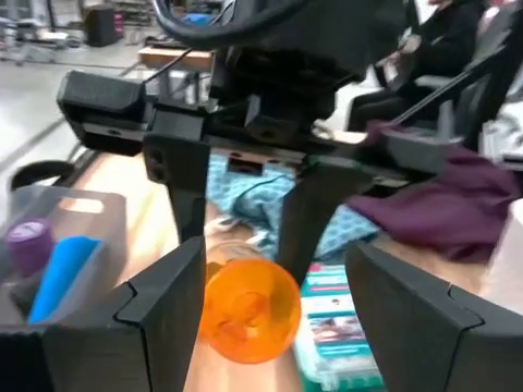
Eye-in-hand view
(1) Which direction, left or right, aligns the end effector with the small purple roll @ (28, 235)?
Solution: left
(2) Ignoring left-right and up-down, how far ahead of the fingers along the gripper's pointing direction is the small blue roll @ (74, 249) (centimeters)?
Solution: 21.1
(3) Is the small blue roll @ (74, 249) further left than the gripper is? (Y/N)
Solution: Y
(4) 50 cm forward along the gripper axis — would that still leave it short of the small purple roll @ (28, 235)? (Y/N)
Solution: N
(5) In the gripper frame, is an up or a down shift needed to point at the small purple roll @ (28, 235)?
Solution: down
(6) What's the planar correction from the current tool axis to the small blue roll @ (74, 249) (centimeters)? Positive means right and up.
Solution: -17.9, -11.0
